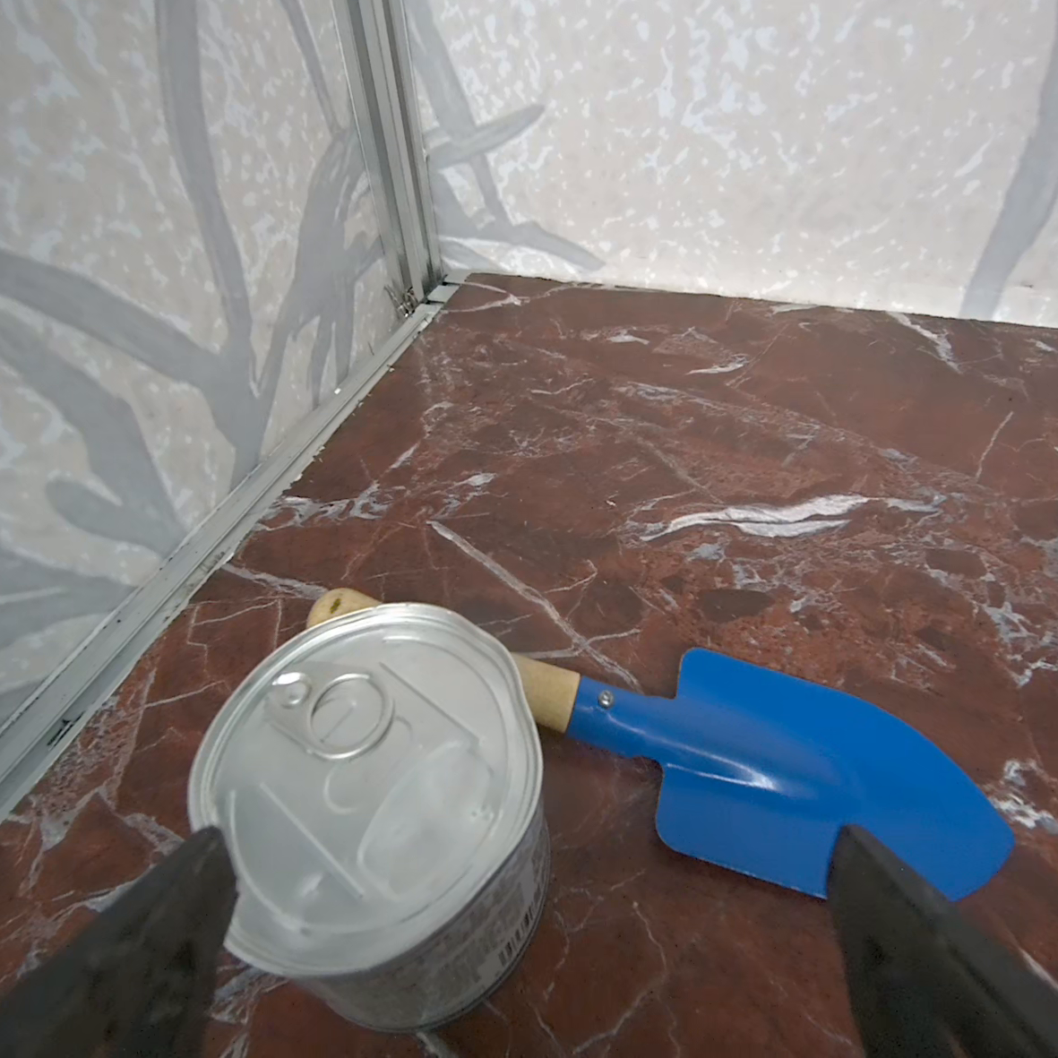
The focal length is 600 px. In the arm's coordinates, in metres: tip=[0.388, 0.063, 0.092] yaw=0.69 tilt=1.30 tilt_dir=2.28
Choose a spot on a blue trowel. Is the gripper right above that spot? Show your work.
Blue trowel: at (786, 761)
Spot straight below the gripper: (547, 1002)
Error right in the image ~ 0.073 m
Error up in the image ~ 0.051 m
Image right, in the arm's axes = (cos(yaw), sin(yaw)) = (cos(0.69), sin(0.69)) = (0.771, 0.637)
Image up, in the arm's axes = (-sin(yaw), cos(yaw)) = (-0.637, 0.771)
Move = error right * image right + error up * image up = 0.073 * (0.771, 0.637) + 0.051 * (-0.637, 0.771) = (0.024, 0.086) m
Target = tip + move = (0.388, 0.063) + (0.024, 0.086) = (0.412, 0.149) m
Length of the move = sqrt(0.024**2 + 0.086**2) = 0.089 m
Lined up (within 0.02 m)? 0.089 >= 0.02, so no
